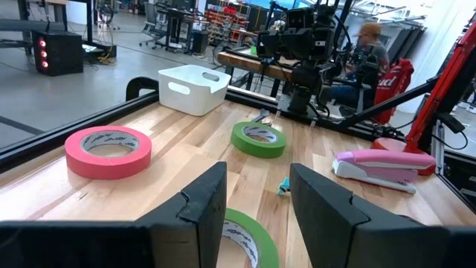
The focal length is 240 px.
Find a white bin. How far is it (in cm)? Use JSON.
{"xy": [190, 93], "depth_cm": 58.3}
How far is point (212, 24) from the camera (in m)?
4.134
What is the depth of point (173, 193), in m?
0.339
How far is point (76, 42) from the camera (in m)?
3.038
